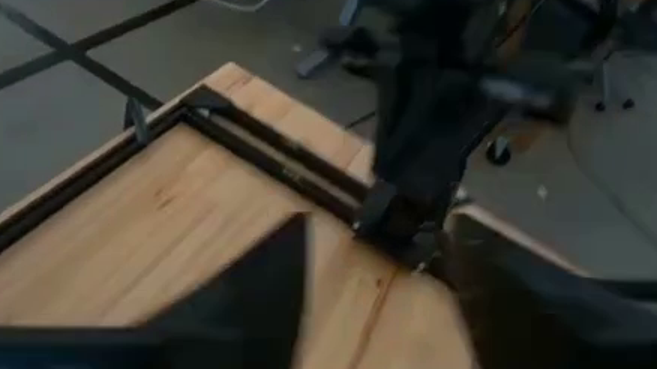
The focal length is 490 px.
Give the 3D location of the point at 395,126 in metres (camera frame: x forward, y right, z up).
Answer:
(0.325, 0.045, 0.039)

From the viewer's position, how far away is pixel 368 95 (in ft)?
8.170

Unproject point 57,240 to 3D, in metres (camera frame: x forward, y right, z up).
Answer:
(0.559, -0.306, -0.063)

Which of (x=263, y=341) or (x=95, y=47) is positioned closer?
(x=263, y=341)

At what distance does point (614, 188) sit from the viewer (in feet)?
9.021

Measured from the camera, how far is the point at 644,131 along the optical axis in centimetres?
338.3

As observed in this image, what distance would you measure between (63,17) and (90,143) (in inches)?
32.03

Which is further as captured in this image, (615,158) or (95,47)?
(615,158)

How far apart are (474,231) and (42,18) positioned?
2.459 metres

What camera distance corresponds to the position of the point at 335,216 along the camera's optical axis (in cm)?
72.4

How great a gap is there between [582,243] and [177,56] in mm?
2106

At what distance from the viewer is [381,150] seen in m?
0.331

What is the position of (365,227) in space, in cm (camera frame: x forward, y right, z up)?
(69.8, 5.3, -6.0)

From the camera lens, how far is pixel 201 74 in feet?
7.097

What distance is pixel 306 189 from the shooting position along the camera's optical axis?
0.728 m

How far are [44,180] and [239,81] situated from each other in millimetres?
1035

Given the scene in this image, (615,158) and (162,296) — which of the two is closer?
(162,296)

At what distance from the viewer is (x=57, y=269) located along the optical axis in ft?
1.766

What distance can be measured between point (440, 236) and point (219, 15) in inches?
86.21

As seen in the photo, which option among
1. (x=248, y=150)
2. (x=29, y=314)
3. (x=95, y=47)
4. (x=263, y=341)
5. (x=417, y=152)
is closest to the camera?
(x=263, y=341)

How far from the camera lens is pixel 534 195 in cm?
244.9

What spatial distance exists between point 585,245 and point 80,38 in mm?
2504

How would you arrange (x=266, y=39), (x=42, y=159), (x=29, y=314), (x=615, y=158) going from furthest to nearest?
(x=615, y=158), (x=266, y=39), (x=42, y=159), (x=29, y=314)
